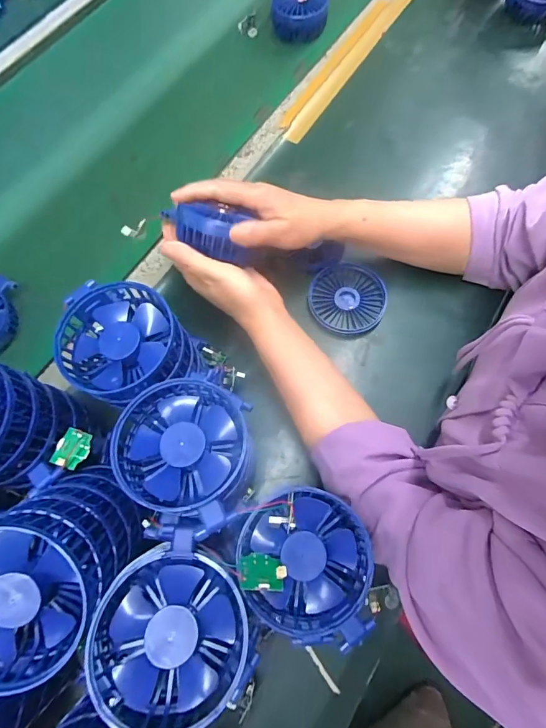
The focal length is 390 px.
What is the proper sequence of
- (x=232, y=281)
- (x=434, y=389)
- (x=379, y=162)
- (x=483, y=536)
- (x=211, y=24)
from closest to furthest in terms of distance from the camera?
(x=483, y=536)
(x=232, y=281)
(x=434, y=389)
(x=379, y=162)
(x=211, y=24)

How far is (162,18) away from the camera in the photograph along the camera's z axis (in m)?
0.662

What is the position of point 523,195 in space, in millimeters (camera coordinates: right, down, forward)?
(250, -168, 392)

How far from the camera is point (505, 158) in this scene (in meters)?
0.522

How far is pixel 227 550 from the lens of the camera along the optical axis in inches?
10.09

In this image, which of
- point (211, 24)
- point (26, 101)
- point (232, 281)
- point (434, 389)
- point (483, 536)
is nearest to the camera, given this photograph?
point (483, 536)

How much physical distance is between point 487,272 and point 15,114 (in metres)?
0.691

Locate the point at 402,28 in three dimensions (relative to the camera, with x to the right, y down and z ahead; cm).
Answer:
(19.4, -50.2, 59.0)

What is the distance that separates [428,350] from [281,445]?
19.9 centimetres

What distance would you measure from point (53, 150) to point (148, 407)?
0.534 m

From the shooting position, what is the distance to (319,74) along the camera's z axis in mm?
567

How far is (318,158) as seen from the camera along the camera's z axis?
526mm

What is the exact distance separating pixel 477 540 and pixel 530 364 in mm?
124

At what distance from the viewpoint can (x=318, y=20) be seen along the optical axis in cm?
58.2

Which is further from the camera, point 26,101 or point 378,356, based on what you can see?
point 26,101

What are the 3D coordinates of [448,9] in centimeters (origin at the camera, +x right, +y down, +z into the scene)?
(26.8, -54.2, 60.2)

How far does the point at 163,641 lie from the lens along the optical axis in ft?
0.755

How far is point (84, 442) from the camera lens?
1.052 ft

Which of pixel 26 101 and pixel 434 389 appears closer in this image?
pixel 434 389

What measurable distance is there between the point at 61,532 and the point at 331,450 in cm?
20.6

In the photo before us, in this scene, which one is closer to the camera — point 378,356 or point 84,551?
point 84,551

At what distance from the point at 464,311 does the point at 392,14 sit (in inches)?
19.69

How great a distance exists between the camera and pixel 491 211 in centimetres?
40.5
